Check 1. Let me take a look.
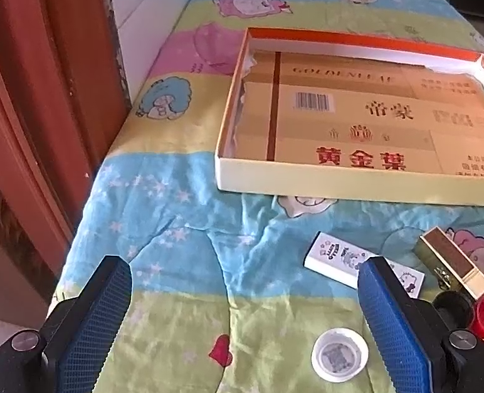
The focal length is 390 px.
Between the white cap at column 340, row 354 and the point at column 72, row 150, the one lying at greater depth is the point at column 72, row 150.
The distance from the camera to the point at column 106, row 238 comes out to 26.1 centimeters.
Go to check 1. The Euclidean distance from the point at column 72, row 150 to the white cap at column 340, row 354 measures 26.4 centimeters.
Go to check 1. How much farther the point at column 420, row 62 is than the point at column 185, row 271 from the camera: 17.0 centimeters.
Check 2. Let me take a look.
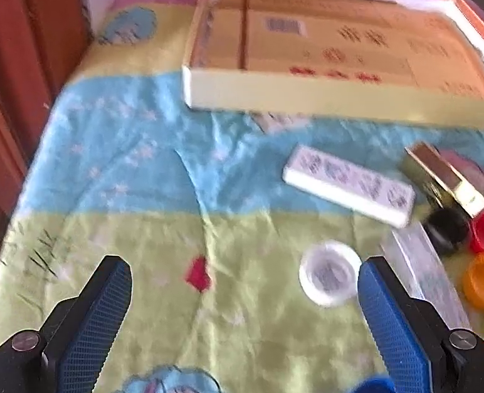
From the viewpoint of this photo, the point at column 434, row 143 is 25.3 centimeters away.
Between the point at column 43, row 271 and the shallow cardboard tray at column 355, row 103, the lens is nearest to the point at column 43, row 271.
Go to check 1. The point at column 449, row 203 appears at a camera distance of 27.3 centimeters.
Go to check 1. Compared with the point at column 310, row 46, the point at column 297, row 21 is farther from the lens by 8.9 centimeters.
